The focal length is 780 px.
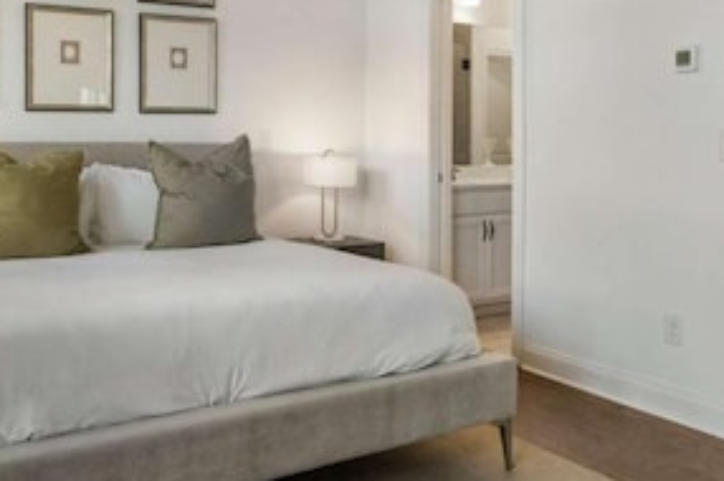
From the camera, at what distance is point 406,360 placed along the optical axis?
2690 mm

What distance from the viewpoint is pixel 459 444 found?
3.17m

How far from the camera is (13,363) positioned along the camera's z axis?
200cm

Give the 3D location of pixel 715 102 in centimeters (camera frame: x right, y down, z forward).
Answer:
(143, -58, 321)

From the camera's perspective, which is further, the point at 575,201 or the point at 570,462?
the point at 575,201

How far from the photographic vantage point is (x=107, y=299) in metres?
2.31

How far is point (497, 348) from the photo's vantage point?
15.1ft

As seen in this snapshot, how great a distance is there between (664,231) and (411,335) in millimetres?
1423

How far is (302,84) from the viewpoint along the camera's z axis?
16.2 ft

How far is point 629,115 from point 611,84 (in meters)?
0.17

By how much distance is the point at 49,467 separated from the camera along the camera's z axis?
2.00 m

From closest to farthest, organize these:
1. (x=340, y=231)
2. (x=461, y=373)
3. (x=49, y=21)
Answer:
(x=461, y=373), (x=49, y=21), (x=340, y=231)

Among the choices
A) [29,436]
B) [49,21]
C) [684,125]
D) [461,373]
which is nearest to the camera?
[29,436]

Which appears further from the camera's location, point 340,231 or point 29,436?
point 340,231

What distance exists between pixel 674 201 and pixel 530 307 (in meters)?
1.03

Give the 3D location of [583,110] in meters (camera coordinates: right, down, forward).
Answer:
(1.06, -0.64, 3.77)

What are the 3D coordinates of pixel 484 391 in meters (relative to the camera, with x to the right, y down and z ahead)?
(0.42, 0.51, 2.84)

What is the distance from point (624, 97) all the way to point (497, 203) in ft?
5.64

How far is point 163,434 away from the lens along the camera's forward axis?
2172 mm

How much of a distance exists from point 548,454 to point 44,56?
311cm

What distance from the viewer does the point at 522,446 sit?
318 centimetres

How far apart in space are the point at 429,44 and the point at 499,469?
2.60 m

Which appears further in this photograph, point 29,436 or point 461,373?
point 461,373
